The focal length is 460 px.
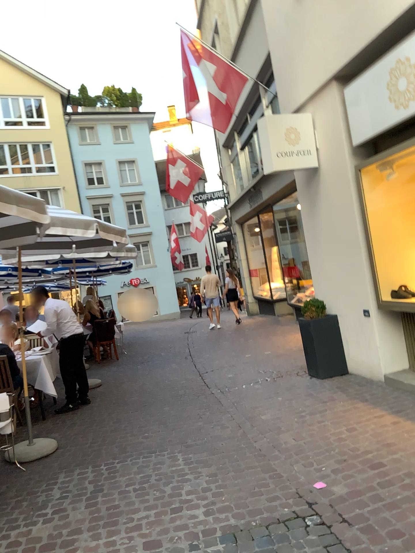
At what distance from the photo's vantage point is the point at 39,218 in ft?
8.20

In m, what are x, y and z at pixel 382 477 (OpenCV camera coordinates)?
(1.09, 1.28, 2.86)

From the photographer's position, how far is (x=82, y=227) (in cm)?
379

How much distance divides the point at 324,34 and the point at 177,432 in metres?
4.22

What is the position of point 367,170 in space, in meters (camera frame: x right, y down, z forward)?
(1.61, -1.00, 4.61)

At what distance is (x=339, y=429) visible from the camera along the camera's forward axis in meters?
3.71

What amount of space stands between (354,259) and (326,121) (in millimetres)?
1538

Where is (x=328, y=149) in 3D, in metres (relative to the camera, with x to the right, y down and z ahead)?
(1.32, -1.31, 5.00)

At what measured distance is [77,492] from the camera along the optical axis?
3.29 metres

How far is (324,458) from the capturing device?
3270 millimetres

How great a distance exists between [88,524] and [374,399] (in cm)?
271

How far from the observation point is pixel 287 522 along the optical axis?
256cm

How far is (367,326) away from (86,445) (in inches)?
117

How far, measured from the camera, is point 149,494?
3.10m

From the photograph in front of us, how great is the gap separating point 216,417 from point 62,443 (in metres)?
1.49

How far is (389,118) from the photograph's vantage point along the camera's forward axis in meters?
3.89

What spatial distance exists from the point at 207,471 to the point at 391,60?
355cm

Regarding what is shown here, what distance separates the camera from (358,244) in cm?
461
